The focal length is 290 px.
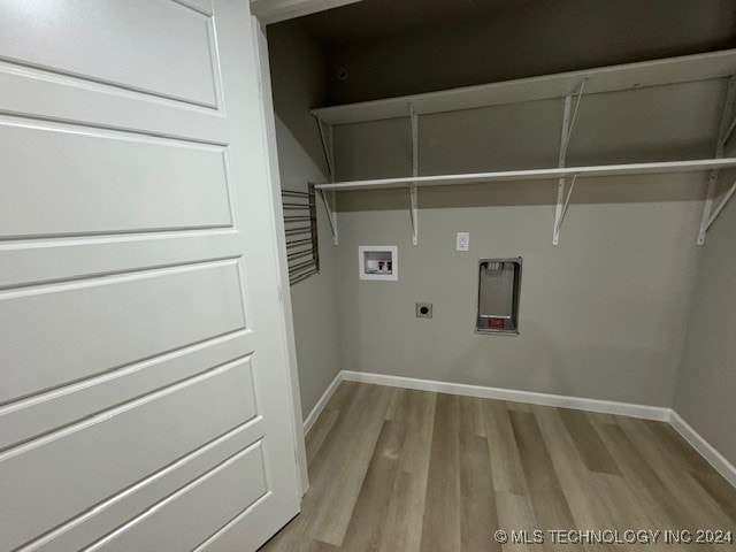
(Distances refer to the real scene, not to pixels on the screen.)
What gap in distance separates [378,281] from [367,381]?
0.86 metres

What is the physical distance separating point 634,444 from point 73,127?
278cm

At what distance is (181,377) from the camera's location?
935mm

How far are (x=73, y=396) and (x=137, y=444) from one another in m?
0.24

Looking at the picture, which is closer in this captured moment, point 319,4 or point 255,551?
point 319,4

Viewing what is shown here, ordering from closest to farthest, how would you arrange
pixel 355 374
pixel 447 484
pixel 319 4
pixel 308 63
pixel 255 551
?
pixel 319 4 → pixel 255 551 → pixel 447 484 → pixel 308 63 → pixel 355 374

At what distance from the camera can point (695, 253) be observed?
5.48ft

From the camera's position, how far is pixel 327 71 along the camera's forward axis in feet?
6.68

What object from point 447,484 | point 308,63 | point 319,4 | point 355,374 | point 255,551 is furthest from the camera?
point 355,374

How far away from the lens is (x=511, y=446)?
1.73 meters

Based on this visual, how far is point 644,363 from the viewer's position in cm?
183

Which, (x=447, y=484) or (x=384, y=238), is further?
(x=384, y=238)

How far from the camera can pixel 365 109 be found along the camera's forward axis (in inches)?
71.6

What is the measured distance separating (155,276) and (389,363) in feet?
6.04

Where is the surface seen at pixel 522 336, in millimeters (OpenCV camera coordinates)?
(1060, 414, 2020)

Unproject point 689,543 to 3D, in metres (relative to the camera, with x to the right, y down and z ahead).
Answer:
(1.31, 1.09, 1.20)

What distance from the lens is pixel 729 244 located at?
148 centimetres

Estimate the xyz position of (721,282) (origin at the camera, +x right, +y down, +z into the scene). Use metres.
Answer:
(1.82, 0.03, 1.52)

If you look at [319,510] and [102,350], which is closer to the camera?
[102,350]

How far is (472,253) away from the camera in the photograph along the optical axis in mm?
2016

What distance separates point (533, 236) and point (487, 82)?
0.99m

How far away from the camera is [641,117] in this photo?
161cm

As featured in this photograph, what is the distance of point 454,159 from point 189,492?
6.96 feet
